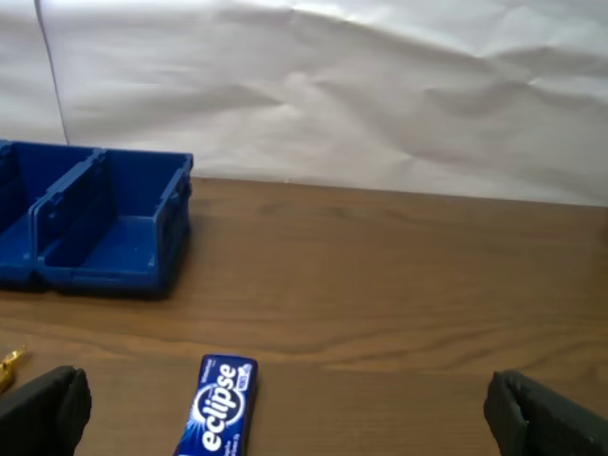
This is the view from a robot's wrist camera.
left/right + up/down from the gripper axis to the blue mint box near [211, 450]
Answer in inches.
Shift 1.8 in to the left and 5.4 in down.
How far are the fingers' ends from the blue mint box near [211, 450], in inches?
Estimated at 6.4 in.
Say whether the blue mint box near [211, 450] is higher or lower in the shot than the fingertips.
The blue mint box near [211, 450] is lower in the shot.
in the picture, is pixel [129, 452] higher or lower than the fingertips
In the picture, pixel [129, 452] appears lower than the fingertips.
